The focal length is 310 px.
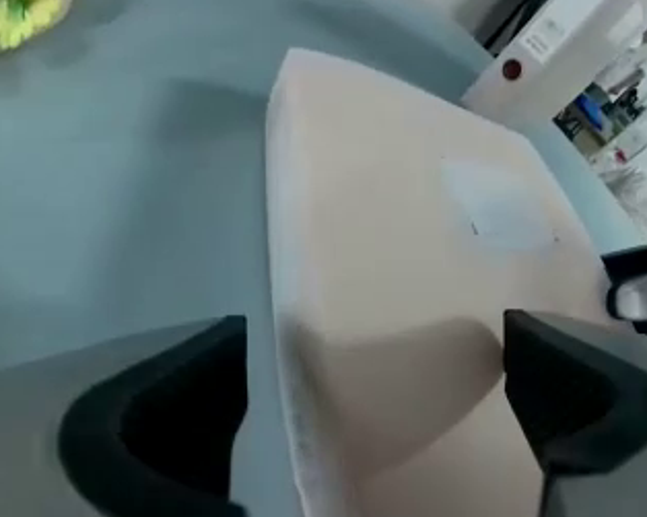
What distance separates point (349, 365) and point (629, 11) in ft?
1.575

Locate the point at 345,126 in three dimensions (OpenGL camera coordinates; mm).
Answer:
(8, 53, -118)

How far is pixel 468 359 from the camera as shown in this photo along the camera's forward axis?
108 millimetres

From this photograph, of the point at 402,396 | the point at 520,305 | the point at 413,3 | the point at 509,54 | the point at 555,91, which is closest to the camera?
the point at 402,396

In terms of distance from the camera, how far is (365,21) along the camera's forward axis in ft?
1.144

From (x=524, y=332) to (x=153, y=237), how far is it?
0.500ft

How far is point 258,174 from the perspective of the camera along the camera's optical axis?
179 millimetres

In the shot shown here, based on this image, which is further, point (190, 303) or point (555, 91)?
point (555, 91)

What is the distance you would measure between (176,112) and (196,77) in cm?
4.1

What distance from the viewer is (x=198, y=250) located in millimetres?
148

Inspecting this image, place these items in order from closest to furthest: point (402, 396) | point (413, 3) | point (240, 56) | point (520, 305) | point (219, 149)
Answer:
1. point (402, 396)
2. point (520, 305)
3. point (219, 149)
4. point (240, 56)
5. point (413, 3)

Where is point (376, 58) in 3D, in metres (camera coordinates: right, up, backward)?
(0.058, 0.232, -0.307)

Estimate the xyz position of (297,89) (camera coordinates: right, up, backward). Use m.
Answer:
(-0.015, 0.081, -0.136)

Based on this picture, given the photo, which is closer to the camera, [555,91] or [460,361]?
[460,361]

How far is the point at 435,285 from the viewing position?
0.109 m

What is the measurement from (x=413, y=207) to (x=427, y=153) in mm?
30

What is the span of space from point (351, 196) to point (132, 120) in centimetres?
14.1

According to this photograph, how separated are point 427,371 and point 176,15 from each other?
308 mm

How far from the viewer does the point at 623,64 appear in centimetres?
178.9

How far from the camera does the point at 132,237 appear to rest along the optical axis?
0.136m

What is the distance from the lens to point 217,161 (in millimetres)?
171

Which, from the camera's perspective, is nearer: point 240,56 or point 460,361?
point 460,361

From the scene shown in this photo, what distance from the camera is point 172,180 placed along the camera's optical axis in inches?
6.09
